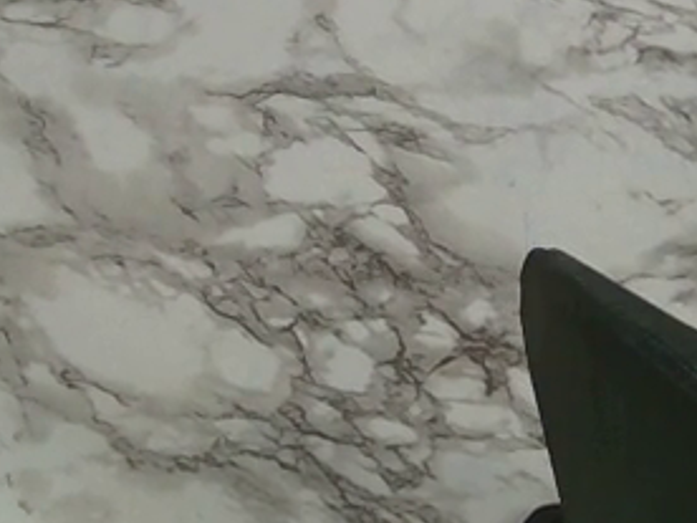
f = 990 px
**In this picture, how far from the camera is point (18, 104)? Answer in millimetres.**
464

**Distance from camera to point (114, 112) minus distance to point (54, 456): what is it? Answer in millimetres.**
74

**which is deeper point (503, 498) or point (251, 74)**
point (251, 74)

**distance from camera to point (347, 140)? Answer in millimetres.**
493

